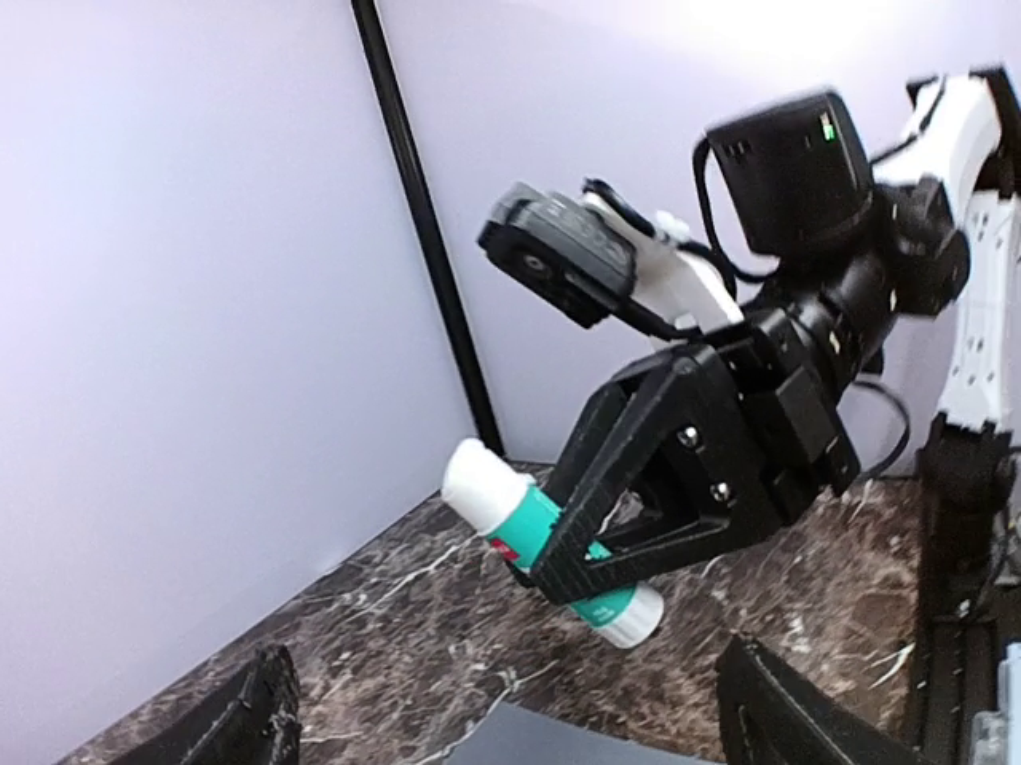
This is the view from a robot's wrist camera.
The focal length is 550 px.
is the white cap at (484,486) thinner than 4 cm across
yes
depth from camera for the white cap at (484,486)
Estimated at 159 mm.
